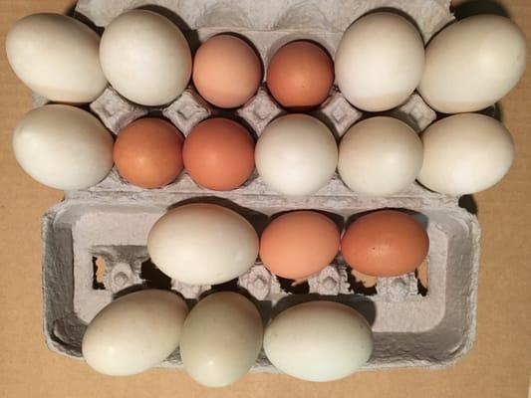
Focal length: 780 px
> How far is the egg at (202, 244) from the brown egg at (385, 244)?
approx. 0.118 m
> Say how far the spot at (25, 287) is from the egg carton compartment at (384, 309).
approx. 0.269 m
> What is the distance between the spot at (528, 234) and the spot at (278, 297), measured point to point?
approx. 0.195 m
> Find the distance between the egg carton compartment at (384, 309) and the camera.
approx. 0.556 m
